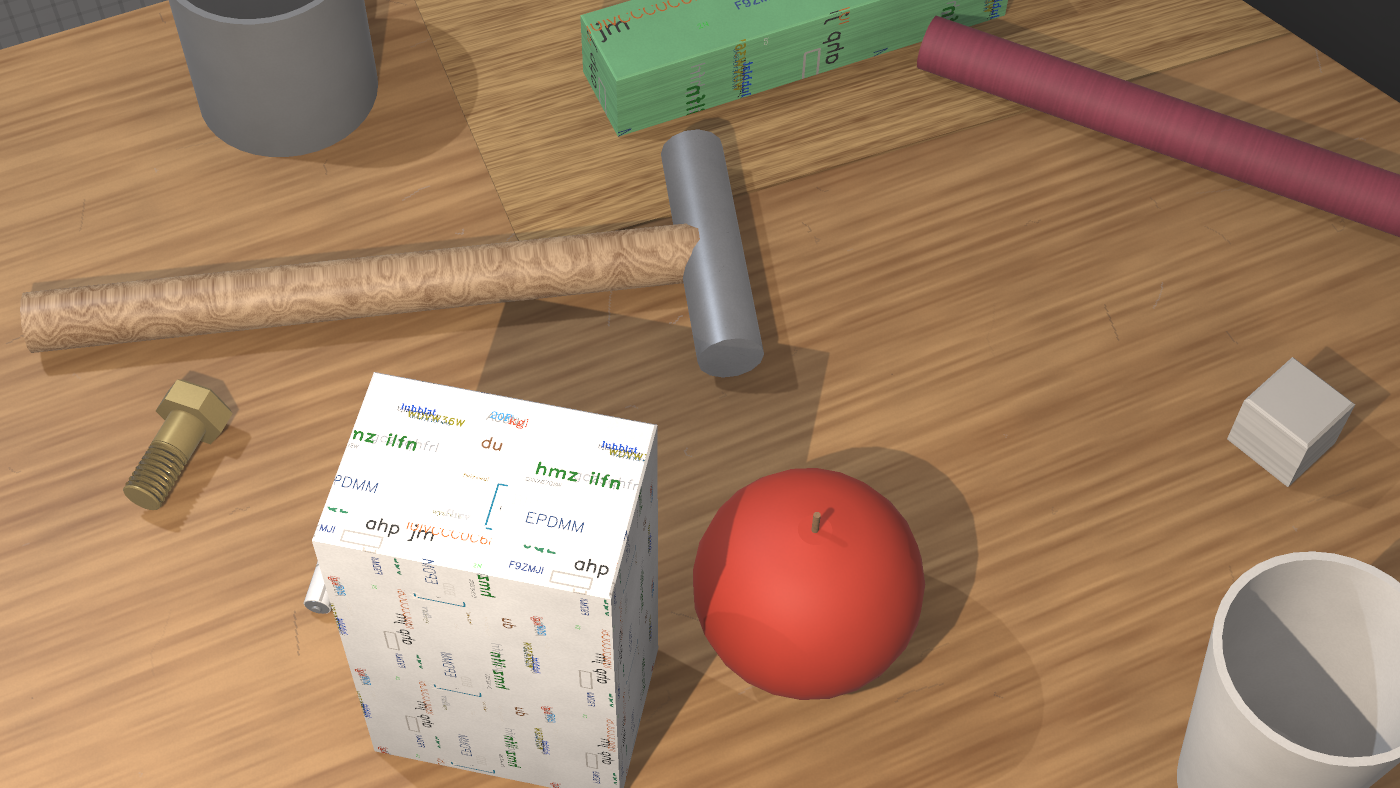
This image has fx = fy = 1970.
### The cube at column 1290, row 421 — depth? Use a full sentence.
The estimated depth of the cube at column 1290, row 421 from the camera is 759 mm.

### Report the point-to-point distance between the hammer at column 451, row 279 and the box at column 496, row 580. Use a full sentence.
The segment joining the hammer at column 451, row 279 and the box at column 496, row 580 has a length of 245 mm.

### So how far is the cube at column 1290, row 421 from the bolt at column 176, row 441? Use a full sentence.
The bolt at column 176, row 441 lies at a distance from the cube at column 1290, row 421 of about 429 mm.

### What margin of depth does the hammer at column 451, row 279 have over the box at column 496, row 580? Use a full sentence.
Relative to the camera, the hammer at column 451, row 279 is deeper than the box at column 496, row 580 by 220 mm.

